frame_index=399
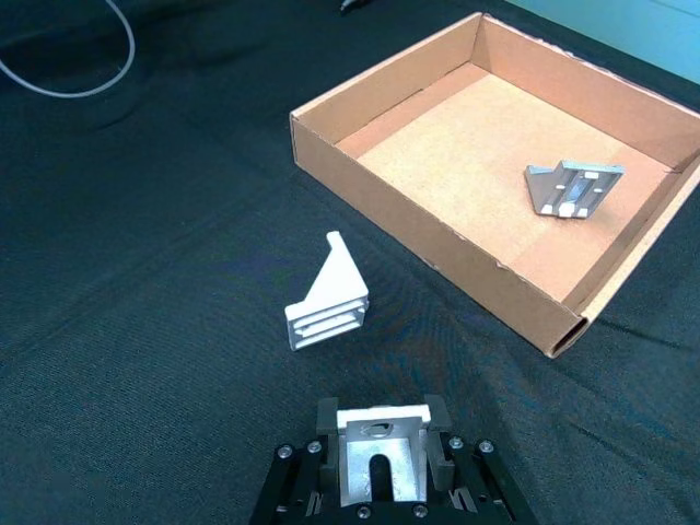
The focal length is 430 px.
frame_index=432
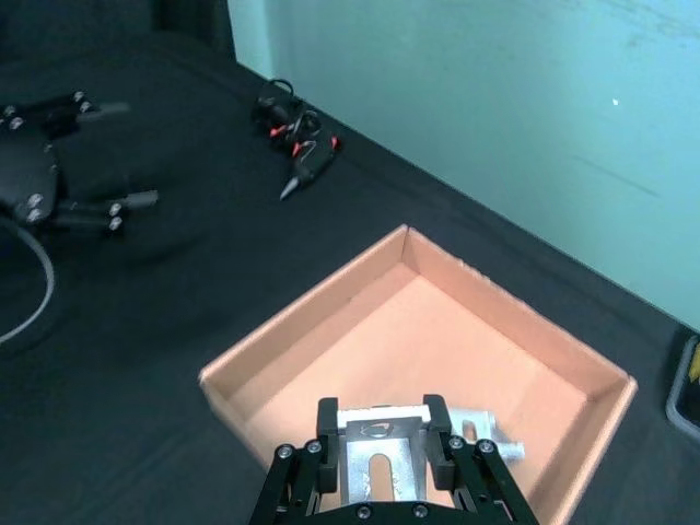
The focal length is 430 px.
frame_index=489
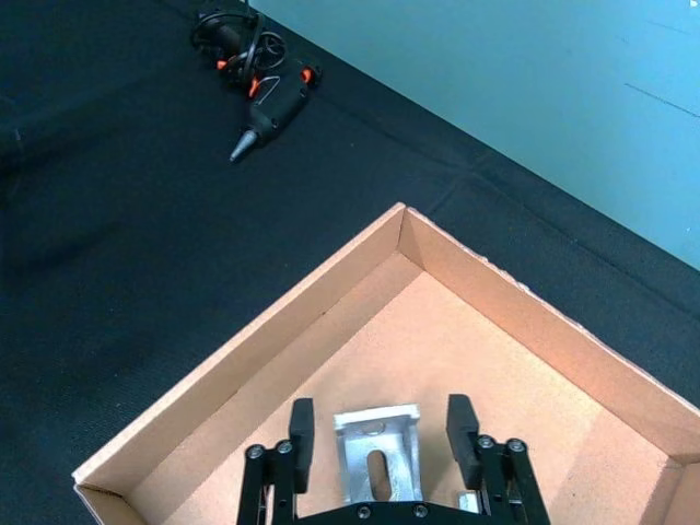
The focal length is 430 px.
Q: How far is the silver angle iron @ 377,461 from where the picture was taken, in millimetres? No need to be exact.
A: 202
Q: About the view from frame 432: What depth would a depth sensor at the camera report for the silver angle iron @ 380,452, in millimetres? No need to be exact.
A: 153
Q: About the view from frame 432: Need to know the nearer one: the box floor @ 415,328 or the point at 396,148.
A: box floor @ 415,328
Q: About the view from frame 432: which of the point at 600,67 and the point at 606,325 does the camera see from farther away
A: point at 600,67
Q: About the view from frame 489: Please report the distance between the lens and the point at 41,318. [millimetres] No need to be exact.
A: 239
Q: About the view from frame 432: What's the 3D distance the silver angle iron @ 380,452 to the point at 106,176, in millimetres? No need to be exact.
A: 412
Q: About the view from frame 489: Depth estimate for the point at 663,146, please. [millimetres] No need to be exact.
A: 501
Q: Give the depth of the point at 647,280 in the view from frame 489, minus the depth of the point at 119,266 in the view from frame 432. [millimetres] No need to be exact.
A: -84
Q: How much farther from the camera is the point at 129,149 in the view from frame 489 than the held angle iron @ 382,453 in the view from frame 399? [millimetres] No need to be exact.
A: 163
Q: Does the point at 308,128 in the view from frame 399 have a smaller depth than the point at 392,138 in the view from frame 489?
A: Yes.
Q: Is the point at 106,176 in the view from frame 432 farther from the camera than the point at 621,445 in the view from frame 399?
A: Yes.
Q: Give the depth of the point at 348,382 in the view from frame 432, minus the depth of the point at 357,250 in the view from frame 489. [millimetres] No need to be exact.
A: 69
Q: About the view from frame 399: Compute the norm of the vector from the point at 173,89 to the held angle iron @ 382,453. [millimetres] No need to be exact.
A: 312
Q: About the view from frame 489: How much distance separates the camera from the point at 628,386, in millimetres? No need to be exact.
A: 209
